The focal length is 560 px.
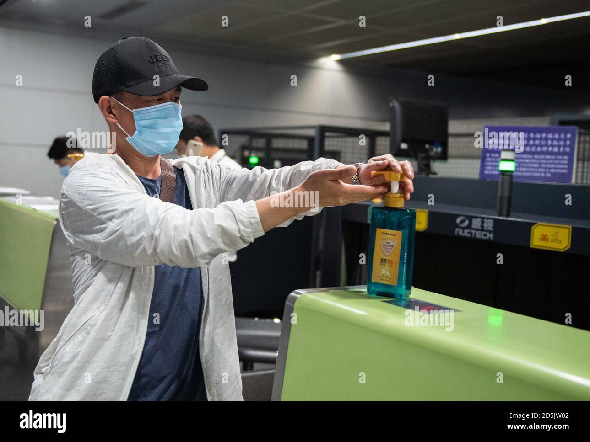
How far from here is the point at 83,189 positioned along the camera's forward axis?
3.26 ft

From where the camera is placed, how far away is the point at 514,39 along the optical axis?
6753 millimetres

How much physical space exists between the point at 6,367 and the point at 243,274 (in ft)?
5.51

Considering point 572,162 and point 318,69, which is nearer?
point 572,162

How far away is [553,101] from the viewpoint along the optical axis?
9.06m

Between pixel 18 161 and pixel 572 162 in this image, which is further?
pixel 18 161

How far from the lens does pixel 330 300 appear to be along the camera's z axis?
93cm

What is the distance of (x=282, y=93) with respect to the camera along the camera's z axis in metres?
8.07

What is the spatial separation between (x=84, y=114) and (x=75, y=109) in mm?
116

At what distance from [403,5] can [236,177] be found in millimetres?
4566

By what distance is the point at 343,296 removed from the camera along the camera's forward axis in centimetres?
96

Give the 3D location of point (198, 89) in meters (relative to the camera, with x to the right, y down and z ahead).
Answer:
(-0.22, -0.30, 1.30)

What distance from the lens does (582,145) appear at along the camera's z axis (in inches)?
168

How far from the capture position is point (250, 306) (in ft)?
13.2

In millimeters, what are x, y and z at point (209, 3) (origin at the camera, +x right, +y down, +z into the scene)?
(-826, -2103, 5413)

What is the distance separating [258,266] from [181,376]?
9.42ft

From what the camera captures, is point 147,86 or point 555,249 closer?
point 147,86

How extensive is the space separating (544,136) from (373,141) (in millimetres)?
2089

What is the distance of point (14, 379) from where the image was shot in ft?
8.49

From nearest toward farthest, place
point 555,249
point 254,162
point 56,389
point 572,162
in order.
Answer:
point 56,389 → point 555,249 → point 572,162 → point 254,162

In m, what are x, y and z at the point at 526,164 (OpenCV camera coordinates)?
(1.20, -0.29, 2.92)

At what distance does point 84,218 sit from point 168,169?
0.28 meters

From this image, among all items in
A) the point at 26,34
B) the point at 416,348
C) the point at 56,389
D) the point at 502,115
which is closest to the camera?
the point at 416,348
